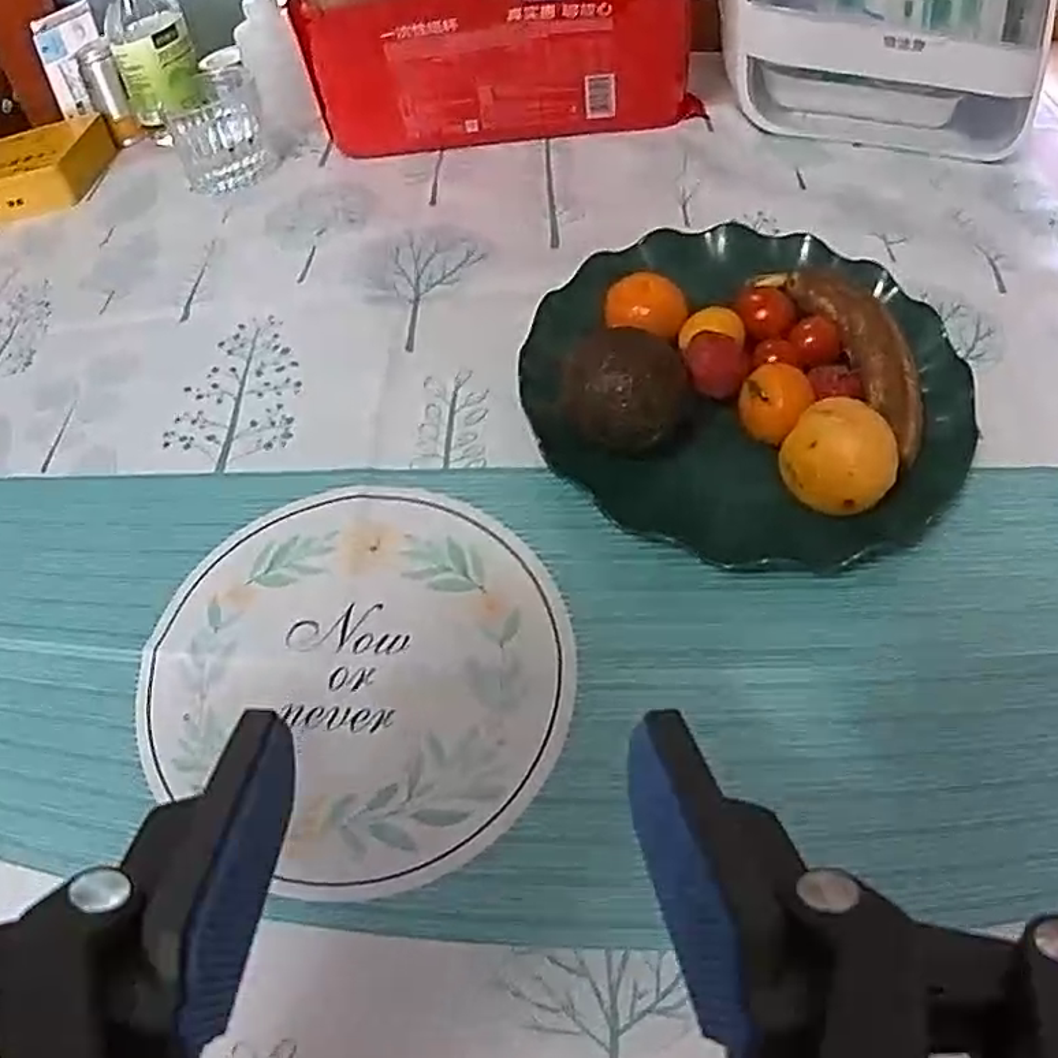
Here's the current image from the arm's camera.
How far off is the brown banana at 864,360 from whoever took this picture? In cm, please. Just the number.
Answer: 38.9
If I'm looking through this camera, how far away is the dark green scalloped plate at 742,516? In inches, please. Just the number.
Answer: 14.8
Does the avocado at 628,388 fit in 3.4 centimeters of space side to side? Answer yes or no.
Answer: no
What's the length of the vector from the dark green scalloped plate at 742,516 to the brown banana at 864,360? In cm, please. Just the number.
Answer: 11.0
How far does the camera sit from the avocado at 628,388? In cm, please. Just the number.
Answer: 37.1
